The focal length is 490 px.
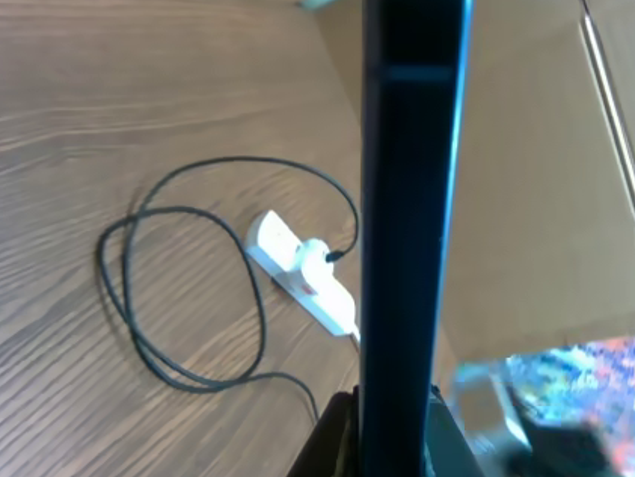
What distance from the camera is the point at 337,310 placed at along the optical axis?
0.659 metres

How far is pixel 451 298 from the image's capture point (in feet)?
3.420

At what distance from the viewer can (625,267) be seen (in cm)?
88.2

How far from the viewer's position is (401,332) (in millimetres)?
60

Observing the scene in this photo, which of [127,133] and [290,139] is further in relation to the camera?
[290,139]

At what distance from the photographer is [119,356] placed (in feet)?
1.353

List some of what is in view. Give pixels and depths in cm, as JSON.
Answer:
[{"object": "socket strip", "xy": [300, 266], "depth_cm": 58.4}, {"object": "phone", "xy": [404, 198], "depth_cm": 5.3}, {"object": "cardboard wall", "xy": [566, 151], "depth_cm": 85.9}]

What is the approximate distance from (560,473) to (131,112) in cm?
47.1

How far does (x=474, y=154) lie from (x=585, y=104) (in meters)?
0.214

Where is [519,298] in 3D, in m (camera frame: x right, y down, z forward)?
(0.422, 0.124, 0.983)

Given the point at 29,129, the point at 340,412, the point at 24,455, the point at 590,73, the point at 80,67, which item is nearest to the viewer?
the point at 340,412

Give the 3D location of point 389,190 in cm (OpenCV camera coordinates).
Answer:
(0.8, -0.5, 5.2)

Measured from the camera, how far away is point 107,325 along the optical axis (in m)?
0.412

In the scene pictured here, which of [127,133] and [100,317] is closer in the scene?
[100,317]

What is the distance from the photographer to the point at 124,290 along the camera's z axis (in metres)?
0.434

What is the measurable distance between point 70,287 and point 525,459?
13.60 inches

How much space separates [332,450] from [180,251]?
44.9 cm

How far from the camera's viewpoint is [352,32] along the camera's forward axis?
3.113ft
